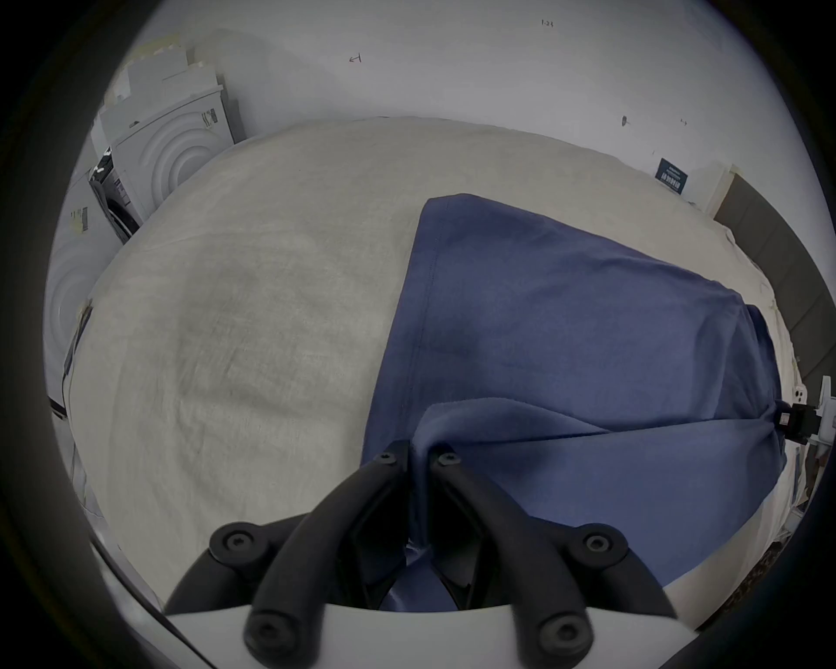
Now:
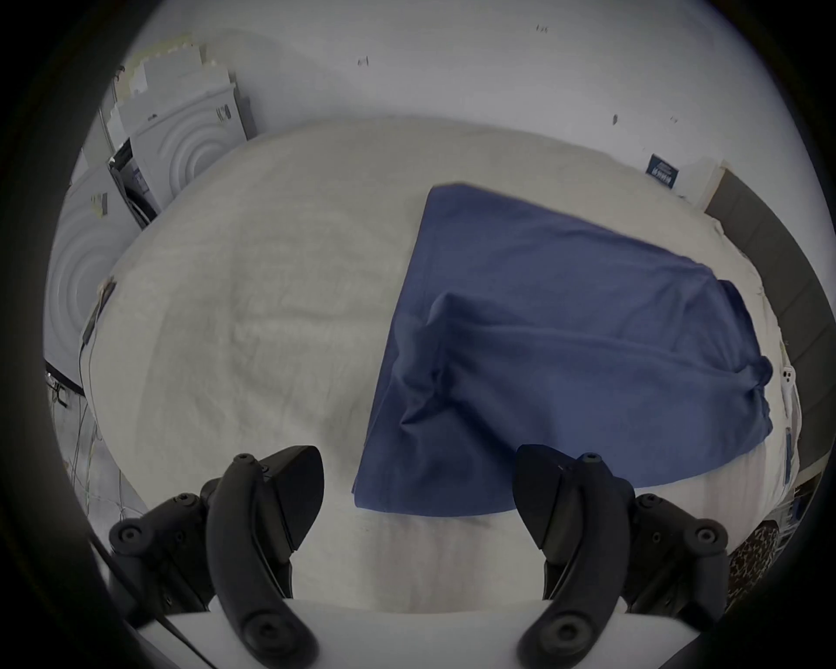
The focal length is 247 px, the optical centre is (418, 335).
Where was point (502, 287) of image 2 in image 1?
[527, 354]
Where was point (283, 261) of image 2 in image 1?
[233, 310]
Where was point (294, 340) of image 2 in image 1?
[243, 436]
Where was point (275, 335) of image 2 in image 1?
[221, 425]
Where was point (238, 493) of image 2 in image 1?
on the gripper
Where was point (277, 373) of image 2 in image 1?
[227, 479]
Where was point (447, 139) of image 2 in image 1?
[444, 141]
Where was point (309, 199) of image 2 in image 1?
[275, 219]
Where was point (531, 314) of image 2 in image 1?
[565, 395]
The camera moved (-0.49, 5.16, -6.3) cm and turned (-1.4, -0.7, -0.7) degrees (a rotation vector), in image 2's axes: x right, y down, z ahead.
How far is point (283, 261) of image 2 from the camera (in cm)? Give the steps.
Same point in image 1: (233, 310)
Lens distortion: too large to triangulate
Estimated depth ≈ 22.7 cm
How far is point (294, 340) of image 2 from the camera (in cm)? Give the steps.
Same point in image 1: (243, 436)
Lens distortion: too large to triangulate
Estimated depth ≈ 17.9 cm
